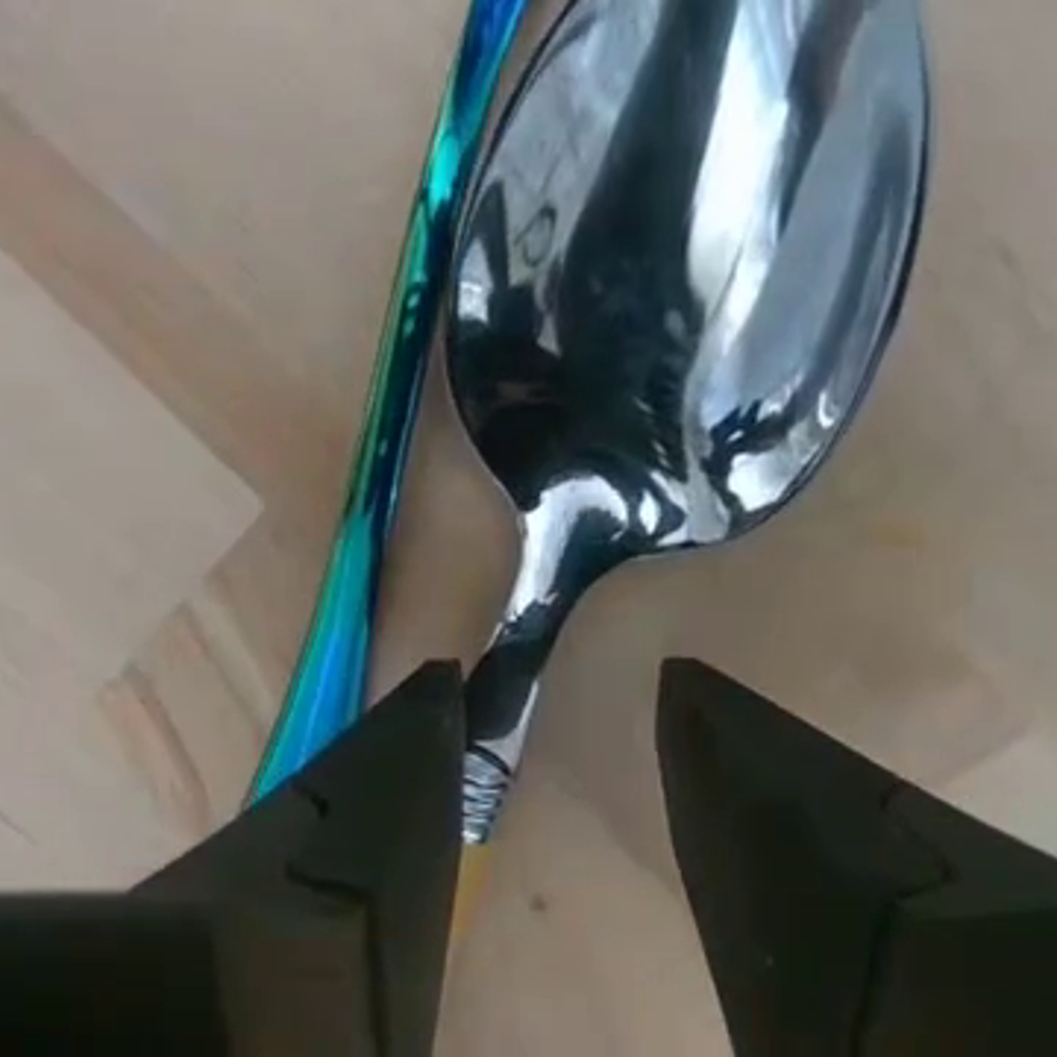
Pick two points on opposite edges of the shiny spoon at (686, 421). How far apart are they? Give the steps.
Actual size ≈ 3.8 cm
Endpoints: (460, 405), (841, 433)
Apparent size = √((841 - 460)² + (433 - 405)²) = 382 px
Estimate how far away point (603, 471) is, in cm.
9.7
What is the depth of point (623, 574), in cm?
10.9
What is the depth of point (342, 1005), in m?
0.048
